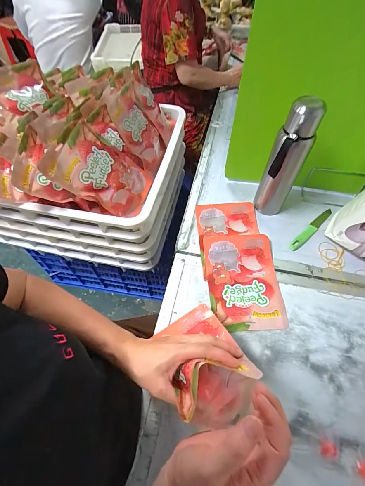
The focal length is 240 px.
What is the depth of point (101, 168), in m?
0.568
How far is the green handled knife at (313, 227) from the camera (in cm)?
63.4
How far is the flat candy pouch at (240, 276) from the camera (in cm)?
54.8
